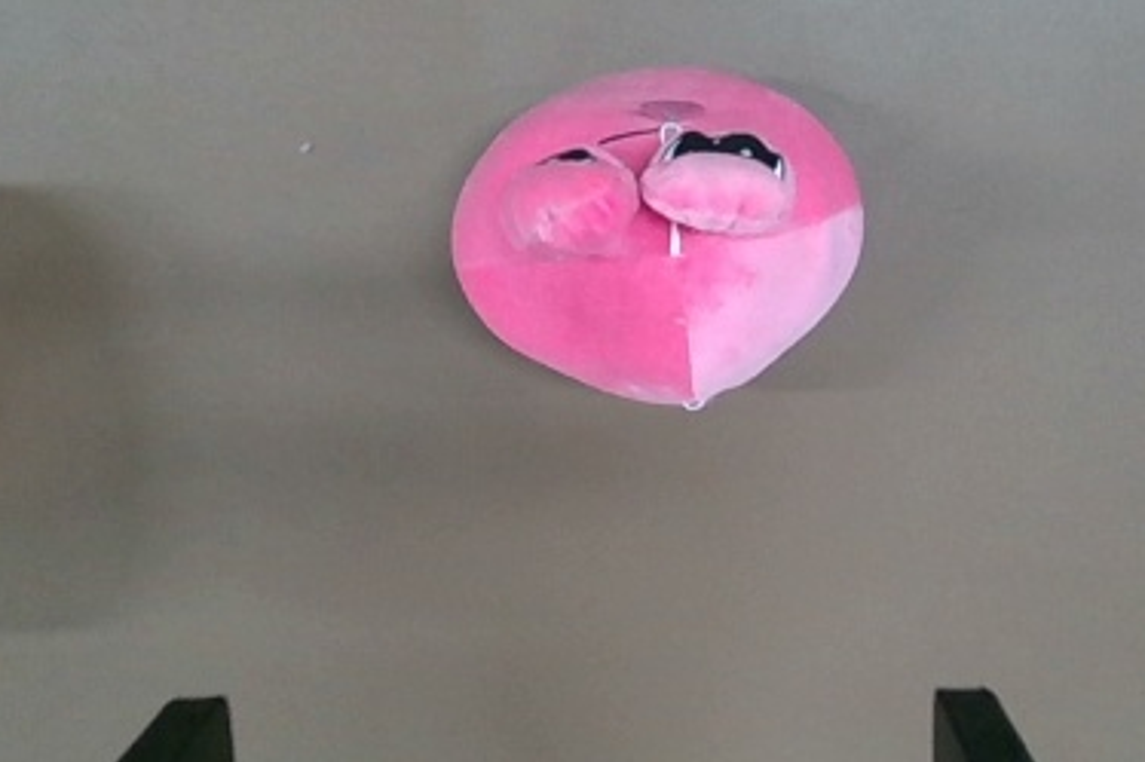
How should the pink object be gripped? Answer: Gently, around its soft body.
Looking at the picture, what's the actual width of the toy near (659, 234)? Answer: 0.177 m.
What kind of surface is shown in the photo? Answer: A plain, grey-brown surface.
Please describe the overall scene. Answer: A rounded pink plush item with two puffy pink parts and black details lies on a plain grey-brown surface. A tiny white speck is visible to its left, and soft shadows fall across the surface. The dark tips of a gripper appear at the bottom edge.
